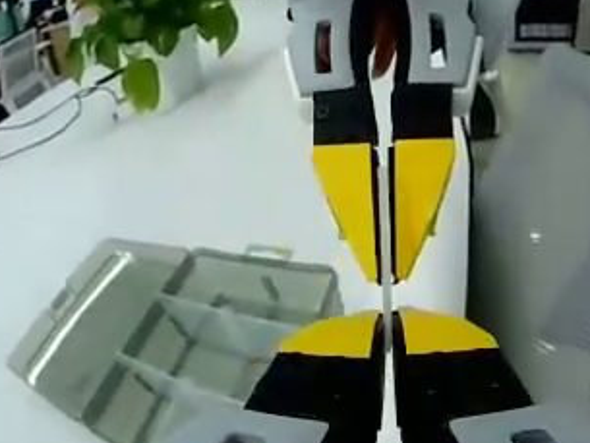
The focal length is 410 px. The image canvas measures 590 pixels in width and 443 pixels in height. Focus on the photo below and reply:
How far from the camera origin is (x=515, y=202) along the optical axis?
0.907 ft

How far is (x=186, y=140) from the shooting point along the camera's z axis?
0.57 metres

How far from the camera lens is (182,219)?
42.1 centimetres

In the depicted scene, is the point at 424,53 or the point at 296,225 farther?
the point at 296,225

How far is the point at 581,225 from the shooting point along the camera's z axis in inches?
7.90

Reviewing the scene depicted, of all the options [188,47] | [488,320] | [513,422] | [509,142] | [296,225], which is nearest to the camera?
[513,422]

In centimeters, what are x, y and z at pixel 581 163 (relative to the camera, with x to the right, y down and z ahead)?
(17.8, -2.9, 20.9)

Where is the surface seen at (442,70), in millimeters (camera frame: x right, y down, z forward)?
(52, -53, 131)

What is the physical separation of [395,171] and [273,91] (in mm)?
569

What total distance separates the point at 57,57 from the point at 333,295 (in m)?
4.47

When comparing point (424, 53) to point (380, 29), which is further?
point (380, 29)

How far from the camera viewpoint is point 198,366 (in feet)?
0.91

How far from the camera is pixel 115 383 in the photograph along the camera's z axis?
0.23 m

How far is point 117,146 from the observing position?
613 mm

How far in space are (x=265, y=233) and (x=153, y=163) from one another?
0.805 feet

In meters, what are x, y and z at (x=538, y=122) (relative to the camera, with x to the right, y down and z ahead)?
(0.183, -0.070, 0.262)

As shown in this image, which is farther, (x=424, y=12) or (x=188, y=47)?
(x=188, y=47)

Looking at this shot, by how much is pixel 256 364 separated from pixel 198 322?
48 mm

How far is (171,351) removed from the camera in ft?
0.92

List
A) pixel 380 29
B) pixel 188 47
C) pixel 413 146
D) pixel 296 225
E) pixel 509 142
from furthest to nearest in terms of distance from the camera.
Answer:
pixel 188 47 → pixel 296 225 → pixel 509 142 → pixel 380 29 → pixel 413 146

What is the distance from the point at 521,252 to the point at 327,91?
0.649 feet

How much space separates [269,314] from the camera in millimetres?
302

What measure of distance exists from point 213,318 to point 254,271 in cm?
4.9
